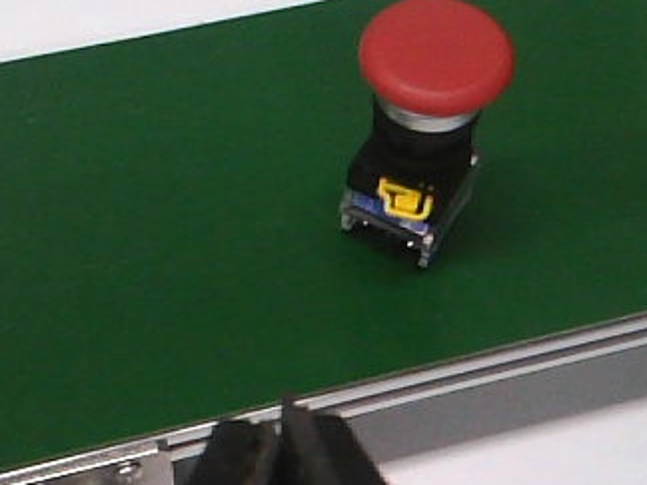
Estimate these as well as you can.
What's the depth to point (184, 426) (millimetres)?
About 272 mm.
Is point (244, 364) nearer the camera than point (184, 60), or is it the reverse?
Point (244, 364).
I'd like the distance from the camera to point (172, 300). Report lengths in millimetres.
Maybe 293 mm.
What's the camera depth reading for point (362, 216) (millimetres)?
It's 288 mm away.
